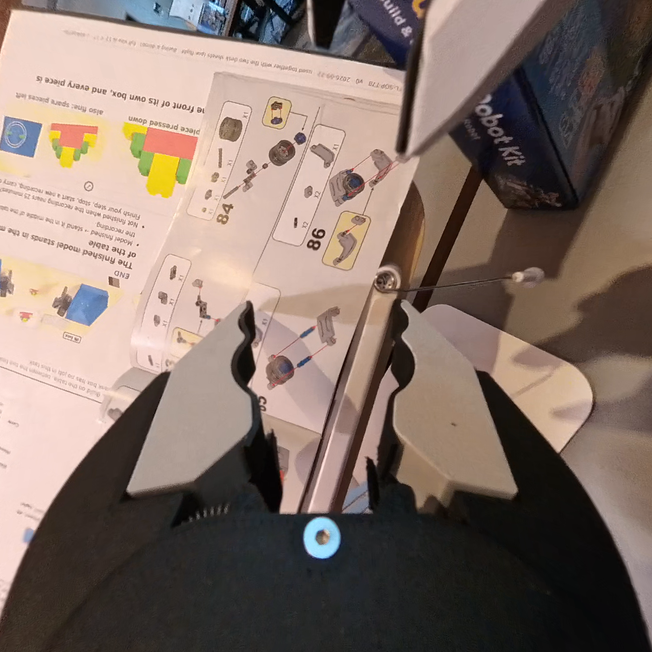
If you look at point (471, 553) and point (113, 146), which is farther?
point (113, 146)

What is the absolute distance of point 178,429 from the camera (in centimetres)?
7.1

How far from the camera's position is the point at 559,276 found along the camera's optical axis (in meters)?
0.242

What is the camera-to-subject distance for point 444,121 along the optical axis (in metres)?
0.069

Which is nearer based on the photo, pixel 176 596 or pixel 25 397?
pixel 176 596

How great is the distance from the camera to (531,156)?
0.201 metres

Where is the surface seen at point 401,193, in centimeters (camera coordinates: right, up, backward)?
(3.9, 6.8, -15.6)

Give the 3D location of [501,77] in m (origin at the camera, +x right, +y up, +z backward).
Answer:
(0.036, 0.051, -0.062)

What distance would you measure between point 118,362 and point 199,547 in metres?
0.172

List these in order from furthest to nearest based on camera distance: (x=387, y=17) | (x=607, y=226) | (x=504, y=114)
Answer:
(x=607, y=226) > (x=504, y=114) > (x=387, y=17)

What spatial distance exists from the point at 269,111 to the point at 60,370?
205mm

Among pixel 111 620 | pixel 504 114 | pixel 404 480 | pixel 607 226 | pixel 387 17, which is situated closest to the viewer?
pixel 111 620

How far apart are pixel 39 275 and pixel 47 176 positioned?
0.066m

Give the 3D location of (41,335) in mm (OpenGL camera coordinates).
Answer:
(-185, -7, -191)

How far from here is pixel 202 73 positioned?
0.601ft

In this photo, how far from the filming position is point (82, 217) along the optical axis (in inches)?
7.59

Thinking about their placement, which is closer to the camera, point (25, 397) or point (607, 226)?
point (25, 397)

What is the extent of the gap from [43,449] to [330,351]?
19.6 cm

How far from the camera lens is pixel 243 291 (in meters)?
0.167

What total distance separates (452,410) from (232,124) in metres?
0.194

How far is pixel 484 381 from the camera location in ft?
0.281

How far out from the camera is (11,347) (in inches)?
7.66

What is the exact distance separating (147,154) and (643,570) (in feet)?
1.284
